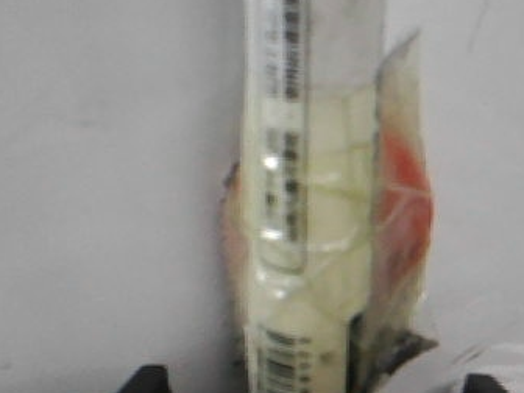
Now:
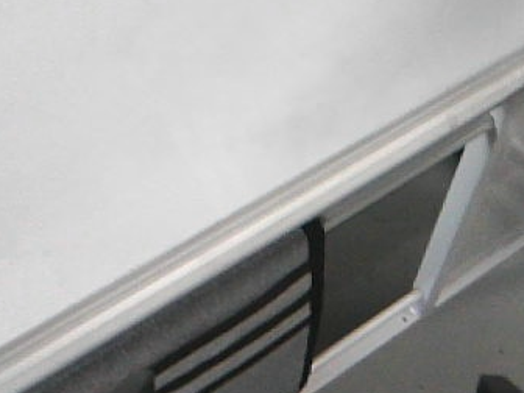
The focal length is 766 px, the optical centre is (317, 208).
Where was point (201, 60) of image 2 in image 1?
out of view
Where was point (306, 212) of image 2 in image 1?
out of view
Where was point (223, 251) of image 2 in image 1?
out of view
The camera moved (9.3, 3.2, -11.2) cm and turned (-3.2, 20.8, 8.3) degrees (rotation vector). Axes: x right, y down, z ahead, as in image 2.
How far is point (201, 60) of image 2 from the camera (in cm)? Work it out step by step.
In image 1: out of view, so can't triangulate
Depth by eye ≈ 27.0 cm
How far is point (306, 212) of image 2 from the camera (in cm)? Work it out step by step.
In image 1: out of view, so can't triangulate
Depth by eye ≈ 31.5 cm
